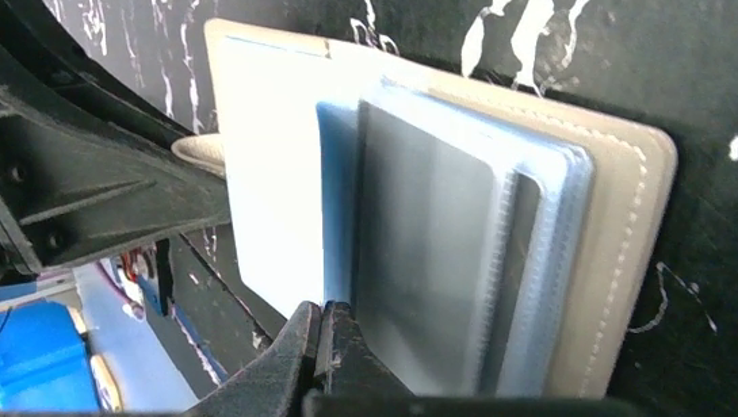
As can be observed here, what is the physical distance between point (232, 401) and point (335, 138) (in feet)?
0.314

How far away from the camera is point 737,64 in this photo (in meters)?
0.094

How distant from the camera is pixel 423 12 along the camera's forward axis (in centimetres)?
14.5

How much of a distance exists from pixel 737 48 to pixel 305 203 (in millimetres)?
116

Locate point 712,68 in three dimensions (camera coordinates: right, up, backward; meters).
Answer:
(0.055, 0.022, -0.096)

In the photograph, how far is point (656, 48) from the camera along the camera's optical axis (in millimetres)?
103

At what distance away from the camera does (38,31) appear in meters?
0.210

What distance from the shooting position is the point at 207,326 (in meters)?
0.344

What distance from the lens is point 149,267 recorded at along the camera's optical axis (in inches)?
15.44

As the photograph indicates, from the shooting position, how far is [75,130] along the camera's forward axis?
0.194m

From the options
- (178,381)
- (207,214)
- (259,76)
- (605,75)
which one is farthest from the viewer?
(178,381)

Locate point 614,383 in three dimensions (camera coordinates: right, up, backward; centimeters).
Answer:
(5.2, -3.7, -12.4)

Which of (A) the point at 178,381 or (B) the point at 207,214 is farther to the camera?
(A) the point at 178,381

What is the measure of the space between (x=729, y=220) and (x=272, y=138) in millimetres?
128

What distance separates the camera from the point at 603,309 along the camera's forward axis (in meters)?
0.117

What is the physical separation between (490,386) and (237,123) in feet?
0.397

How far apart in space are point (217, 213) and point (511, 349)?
0.435 ft

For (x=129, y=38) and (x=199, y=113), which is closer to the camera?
(x=199, y=113)

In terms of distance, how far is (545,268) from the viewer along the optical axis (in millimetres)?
118

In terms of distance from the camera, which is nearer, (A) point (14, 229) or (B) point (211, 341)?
(A) point (14, 229)

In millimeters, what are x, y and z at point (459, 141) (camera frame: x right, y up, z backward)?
(19, 14, -128)

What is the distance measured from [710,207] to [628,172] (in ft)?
0.047

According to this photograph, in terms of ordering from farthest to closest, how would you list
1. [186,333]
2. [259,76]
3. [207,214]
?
[186,333]
[207,214]
[259,76]
